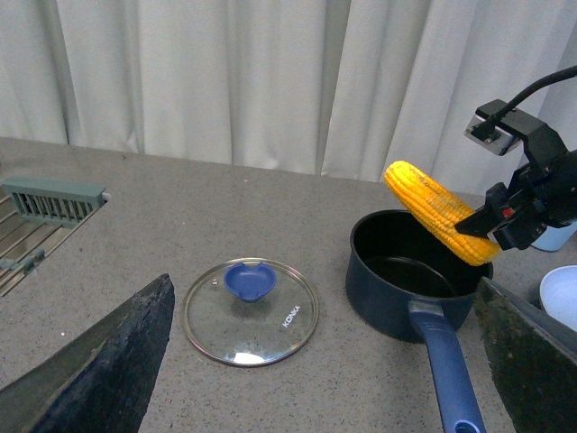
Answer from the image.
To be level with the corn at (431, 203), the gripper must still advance 265 millimetres.
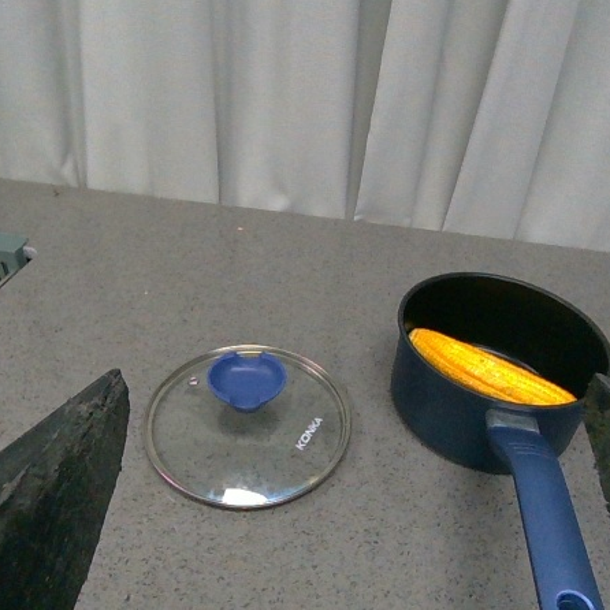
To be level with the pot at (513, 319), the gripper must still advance 349 millimetres.
